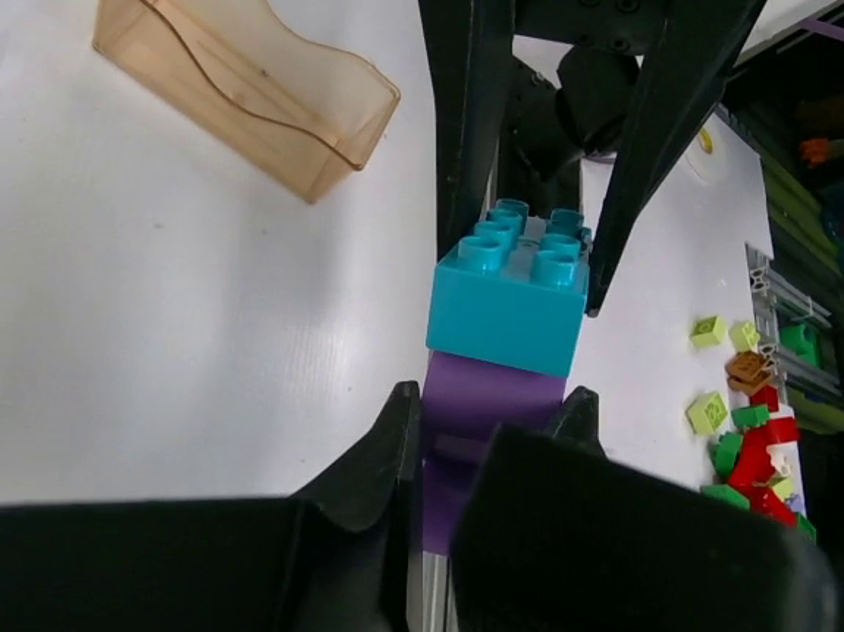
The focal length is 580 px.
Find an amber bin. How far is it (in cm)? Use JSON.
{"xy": [304, 107], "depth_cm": 41.4}
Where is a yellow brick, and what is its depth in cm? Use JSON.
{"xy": [706, 414], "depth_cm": 65.0}
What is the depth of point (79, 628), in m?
0.036
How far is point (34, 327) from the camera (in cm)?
28.1
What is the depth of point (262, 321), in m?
0.357
